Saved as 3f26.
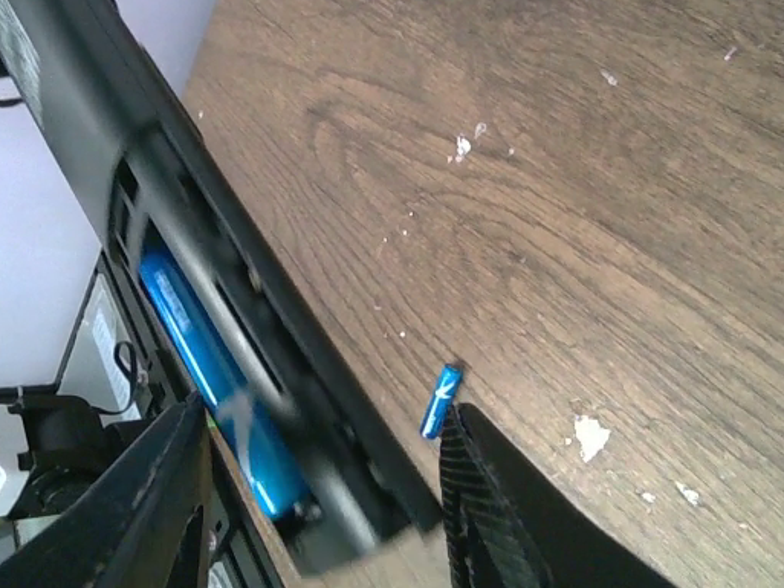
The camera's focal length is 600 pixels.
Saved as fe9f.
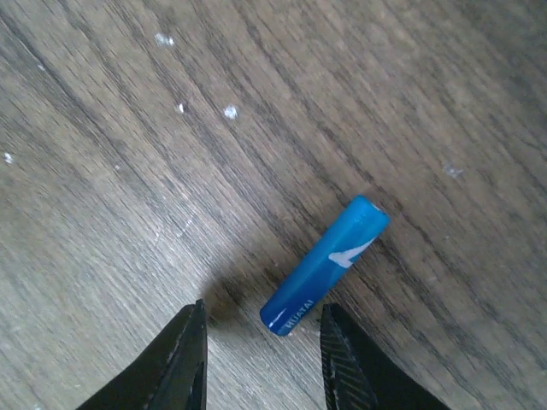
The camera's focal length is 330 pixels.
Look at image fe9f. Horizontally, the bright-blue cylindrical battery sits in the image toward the right.
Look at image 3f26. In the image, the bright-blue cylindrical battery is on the left.
